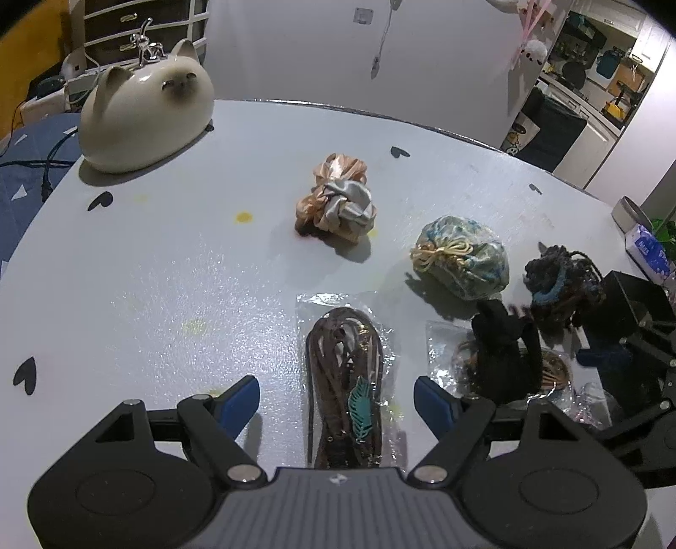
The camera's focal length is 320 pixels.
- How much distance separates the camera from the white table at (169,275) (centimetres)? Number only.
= 21.3
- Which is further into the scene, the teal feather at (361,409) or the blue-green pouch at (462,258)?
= blue-green pouch
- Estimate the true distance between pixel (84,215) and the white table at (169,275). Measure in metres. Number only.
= 0.138
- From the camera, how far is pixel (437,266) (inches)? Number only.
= 9.4
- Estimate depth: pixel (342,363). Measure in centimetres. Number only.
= 18.2
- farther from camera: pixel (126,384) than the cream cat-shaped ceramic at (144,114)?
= nope
